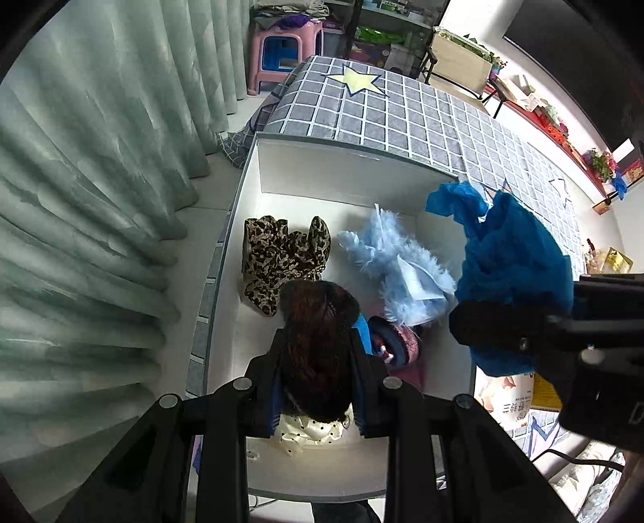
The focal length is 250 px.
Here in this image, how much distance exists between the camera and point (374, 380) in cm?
8.0

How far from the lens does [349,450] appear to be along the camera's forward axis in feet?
0.659

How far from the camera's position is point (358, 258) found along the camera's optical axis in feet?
0.793

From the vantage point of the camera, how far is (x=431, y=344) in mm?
226

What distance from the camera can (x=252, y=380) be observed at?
81 mm

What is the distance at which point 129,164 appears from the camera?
410 millimetres

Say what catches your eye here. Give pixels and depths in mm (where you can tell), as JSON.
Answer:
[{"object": "leopard-print cloth", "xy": [282, 258], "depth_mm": 233}, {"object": "white open box", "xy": [346, 165], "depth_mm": 222}, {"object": "white dotted cloth", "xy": [310, 435], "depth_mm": 163}, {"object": "pink stool", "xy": [310, 42]}]

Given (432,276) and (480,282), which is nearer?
(480,282)

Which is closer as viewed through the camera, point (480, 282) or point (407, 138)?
point (480, 282)

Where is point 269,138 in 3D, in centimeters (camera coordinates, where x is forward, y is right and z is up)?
(19.2, -4.1, 12.0)

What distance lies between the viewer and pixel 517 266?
0.069 metres

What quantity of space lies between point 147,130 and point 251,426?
0.696m

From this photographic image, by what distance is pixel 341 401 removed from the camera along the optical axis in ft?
0.275

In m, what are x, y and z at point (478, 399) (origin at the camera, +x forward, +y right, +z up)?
(0.180, 0.159, -0.122)

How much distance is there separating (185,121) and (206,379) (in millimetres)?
793

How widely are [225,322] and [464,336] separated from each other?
165 millimetres

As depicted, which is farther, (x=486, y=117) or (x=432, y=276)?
(x=486, y=117)

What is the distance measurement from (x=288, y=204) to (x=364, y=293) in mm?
132
